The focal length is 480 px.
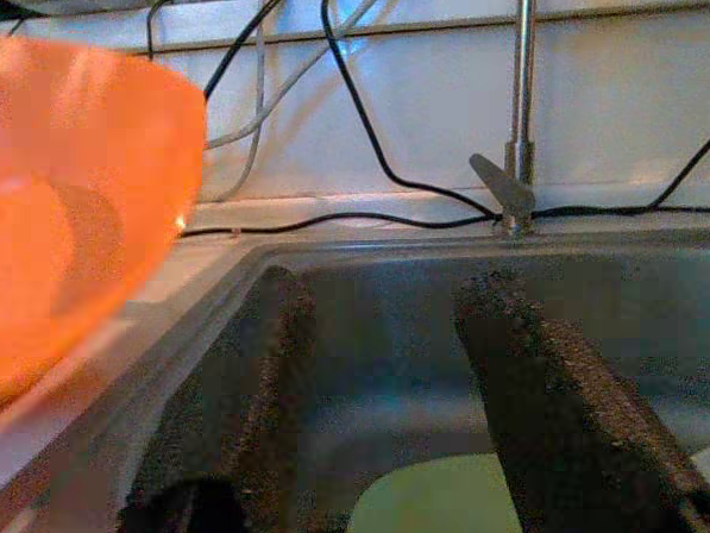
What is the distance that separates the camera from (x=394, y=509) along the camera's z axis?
13.68 inches

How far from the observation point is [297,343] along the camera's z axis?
8.1 cm

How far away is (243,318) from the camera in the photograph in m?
0.08

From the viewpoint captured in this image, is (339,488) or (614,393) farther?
(339,488)

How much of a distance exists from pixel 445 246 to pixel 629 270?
16.5 centimetres

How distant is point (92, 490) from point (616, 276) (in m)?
0.42

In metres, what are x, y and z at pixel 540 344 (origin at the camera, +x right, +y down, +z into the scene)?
(0.029, 0.012, 0.073)

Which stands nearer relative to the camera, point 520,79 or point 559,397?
point 559,397

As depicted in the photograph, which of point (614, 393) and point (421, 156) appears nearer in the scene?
point (614, 393)

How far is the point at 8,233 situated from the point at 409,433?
1.155 feet

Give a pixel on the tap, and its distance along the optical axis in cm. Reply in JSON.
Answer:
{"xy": [515, 155], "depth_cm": 44.7}

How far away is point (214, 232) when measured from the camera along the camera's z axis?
52.1 centimetres

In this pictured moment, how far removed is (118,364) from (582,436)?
0.27m

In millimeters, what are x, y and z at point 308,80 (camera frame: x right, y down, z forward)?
(-48, -192, 482)

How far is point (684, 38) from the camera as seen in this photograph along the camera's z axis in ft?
1.46

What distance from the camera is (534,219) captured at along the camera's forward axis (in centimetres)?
50.0

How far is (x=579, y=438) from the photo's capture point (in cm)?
6.2

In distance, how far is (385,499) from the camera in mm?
360
